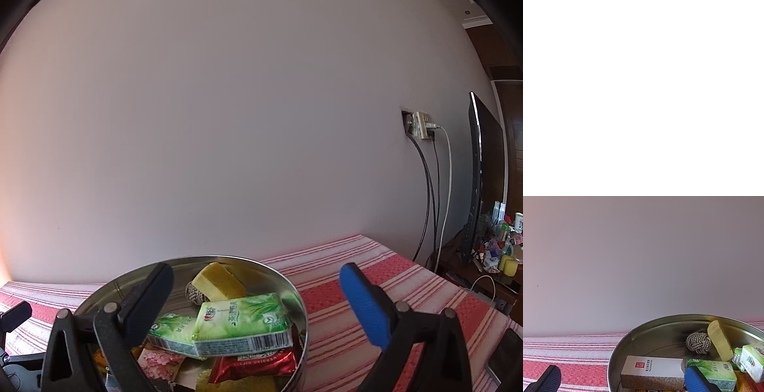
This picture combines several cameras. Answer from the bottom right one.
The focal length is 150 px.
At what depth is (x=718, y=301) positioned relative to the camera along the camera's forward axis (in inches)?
14.13

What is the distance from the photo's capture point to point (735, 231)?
0.316 metres

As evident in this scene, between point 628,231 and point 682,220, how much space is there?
121mm

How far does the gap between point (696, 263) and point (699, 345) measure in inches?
6.94

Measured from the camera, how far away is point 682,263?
328 millimetres

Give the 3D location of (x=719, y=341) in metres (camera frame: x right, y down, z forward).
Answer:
(0.129, 0.072, 0.227)

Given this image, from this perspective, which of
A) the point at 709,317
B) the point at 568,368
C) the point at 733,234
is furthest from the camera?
the point at 733,234

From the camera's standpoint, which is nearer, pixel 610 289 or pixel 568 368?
pixel 568 368

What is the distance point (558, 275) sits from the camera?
1.010ft

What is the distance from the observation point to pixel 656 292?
33.9 centimetres

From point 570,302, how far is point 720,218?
409 mm

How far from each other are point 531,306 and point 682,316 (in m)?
0.355

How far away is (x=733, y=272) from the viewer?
1.125 ft

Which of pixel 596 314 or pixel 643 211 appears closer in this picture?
pixel 643 211

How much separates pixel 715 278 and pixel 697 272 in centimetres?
5.2

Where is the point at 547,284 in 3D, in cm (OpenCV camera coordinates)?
(-22.1, -3.1, 30.9)

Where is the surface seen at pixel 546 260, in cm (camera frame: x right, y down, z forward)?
(-21.5, -8.5, 29.6)

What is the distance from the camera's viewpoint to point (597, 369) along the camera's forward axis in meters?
0.224

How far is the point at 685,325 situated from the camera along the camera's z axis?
10.85 inches

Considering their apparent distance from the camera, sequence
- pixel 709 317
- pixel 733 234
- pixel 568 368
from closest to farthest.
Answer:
pixel 568 368
pixel 709 317
pixel 733 234

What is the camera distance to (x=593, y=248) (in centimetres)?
30.2

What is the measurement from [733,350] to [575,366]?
0.898 feet
